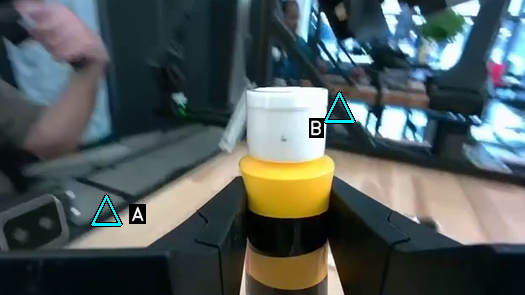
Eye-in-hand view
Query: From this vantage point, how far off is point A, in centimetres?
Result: 30.1
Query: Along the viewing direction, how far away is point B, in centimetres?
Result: 51.2
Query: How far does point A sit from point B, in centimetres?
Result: 40.0
